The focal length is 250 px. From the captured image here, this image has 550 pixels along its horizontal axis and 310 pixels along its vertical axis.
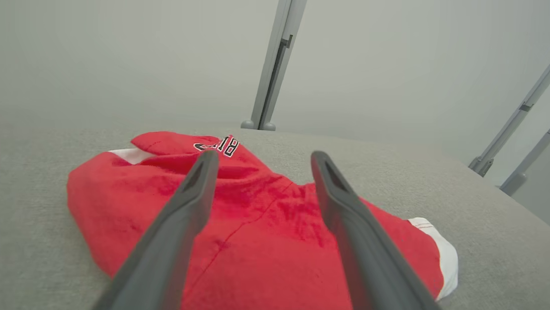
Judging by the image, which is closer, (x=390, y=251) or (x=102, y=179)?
(x=390, y=251)

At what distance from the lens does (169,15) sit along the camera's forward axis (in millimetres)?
532

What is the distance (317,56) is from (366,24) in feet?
0.51

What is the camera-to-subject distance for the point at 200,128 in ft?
1.31

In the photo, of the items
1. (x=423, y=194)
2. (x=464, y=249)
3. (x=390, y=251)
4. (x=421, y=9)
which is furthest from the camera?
(x=421, y=9)

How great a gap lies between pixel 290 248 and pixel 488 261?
281 millimetres

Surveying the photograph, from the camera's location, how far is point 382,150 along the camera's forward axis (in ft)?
1.65

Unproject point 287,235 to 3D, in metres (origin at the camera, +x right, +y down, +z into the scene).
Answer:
(0.010, 0.067, 0.212)

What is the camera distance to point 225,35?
58.4cm

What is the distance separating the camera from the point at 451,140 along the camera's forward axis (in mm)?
983

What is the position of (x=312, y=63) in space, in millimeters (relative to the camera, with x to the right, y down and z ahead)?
(105, -255, 680)

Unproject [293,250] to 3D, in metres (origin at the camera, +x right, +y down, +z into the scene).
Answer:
(0.013, 0.070, 0.186)

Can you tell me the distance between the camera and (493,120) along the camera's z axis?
97.2 cm

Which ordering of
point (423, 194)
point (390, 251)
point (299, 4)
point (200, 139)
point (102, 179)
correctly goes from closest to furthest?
point (390, 251), point (102, 179), point (200, 139), point (423, 194), point (299, 4)

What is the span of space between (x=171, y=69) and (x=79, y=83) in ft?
0.72

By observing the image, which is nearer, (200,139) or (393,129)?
(200,139)

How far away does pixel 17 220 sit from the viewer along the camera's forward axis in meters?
0.19

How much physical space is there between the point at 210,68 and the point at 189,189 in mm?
600

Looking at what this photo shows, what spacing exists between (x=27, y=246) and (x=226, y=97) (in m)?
0.55

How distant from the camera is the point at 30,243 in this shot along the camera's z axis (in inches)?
7.05

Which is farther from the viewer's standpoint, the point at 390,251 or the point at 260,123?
the point at 260,123

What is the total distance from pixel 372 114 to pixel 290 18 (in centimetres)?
41.8

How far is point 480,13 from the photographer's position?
2.306 ft
